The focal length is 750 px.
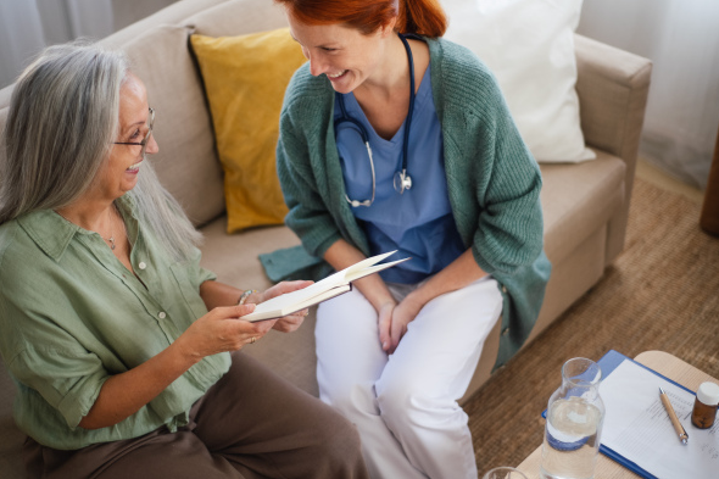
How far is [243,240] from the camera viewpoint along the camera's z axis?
6.71 ft

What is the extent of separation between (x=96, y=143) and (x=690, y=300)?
1811 millimetres

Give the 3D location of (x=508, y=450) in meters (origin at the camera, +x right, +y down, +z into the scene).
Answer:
(0.38, 0.54, 1.93)

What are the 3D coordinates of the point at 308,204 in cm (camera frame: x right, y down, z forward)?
(-12, -8, 177)

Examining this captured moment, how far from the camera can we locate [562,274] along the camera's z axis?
210 centimetres

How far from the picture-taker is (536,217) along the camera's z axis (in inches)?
63.7

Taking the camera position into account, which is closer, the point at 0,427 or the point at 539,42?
the point at 0,427

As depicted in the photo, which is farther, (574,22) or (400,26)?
(574,22)

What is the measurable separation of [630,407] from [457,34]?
3.64 feet

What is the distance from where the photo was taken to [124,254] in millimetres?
1420

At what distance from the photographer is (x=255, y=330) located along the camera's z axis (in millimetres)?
1269

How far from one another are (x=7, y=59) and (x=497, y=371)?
1760mm

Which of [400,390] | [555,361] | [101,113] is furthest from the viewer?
[555,361]

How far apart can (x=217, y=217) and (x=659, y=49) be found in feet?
5.54

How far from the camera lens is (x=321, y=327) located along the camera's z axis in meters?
1.72

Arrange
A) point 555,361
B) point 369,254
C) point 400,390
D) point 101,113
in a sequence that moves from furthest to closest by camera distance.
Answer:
1. point 555,361
2. point 369,254
3. point 400,390
4. point 101,113

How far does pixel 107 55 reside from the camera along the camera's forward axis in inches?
50.1

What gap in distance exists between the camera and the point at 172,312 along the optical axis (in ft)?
4.77

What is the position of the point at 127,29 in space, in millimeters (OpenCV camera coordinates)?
(-622, -562, 2017)

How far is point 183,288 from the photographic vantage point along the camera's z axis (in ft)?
4.90

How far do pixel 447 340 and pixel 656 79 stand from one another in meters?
1.65

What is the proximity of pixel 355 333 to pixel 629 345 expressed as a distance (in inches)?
37.0

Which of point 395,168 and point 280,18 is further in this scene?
point 280,18
